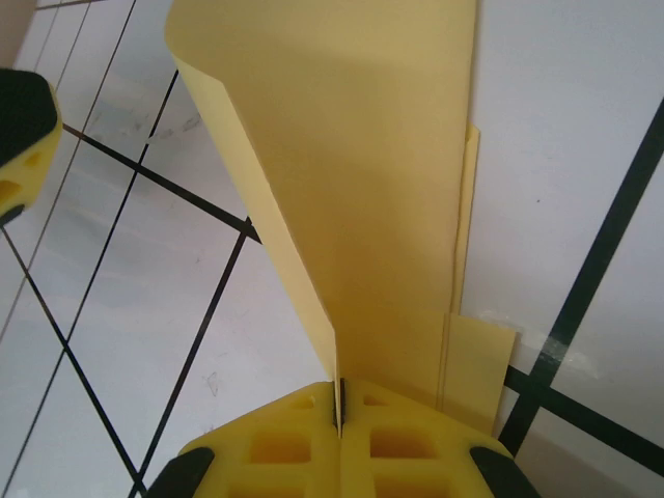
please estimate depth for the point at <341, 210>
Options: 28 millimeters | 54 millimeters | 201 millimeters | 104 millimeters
104 millimeters
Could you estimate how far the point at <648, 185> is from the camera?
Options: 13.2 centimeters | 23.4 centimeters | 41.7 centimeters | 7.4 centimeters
7.4 centimeters
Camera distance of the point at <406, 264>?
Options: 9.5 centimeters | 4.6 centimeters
9.5 centimeters
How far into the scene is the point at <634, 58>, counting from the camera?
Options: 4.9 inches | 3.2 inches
3.2 inches
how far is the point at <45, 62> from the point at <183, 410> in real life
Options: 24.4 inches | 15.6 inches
15.6 inches
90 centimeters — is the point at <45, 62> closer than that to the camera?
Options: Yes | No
Yes
